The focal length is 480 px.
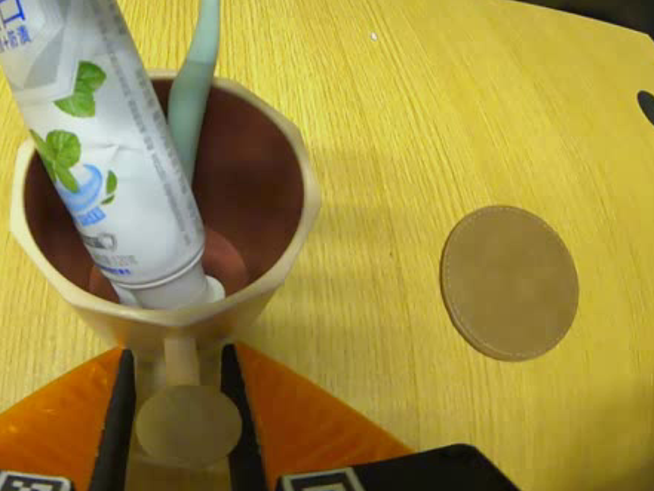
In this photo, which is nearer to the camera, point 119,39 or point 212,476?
point 119,39

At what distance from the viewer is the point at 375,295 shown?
0.20 metres

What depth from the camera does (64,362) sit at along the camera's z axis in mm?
156

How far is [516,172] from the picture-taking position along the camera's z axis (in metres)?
0.26

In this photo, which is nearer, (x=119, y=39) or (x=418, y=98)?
(x=119, y=39)

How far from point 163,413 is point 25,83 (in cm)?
8.9

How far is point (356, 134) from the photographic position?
236 millimetres

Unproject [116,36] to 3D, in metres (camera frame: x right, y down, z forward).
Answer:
(-0.040, -0.046, 0.076)

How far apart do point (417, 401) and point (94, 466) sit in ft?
0.47

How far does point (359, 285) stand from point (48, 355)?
13.1 cm

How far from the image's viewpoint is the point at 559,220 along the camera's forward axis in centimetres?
25.4

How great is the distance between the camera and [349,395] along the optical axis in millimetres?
185

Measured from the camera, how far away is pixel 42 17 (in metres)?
0.06

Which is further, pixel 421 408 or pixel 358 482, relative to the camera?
pixel 421 408

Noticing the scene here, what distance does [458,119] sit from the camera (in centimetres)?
26.1

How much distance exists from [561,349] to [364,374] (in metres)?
0.11

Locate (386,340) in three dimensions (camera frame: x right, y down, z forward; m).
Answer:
(0.027, 0.046, 0.198)

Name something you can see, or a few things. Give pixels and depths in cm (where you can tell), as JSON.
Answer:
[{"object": "pale green toothbrush", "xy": [202, 15]}, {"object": "round brown coaster", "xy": [509, 282], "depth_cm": 22.7}, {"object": "white toothpaste tube", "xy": [71, 74], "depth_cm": 7.3}, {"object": "beige cup", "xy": [266, 267]}]
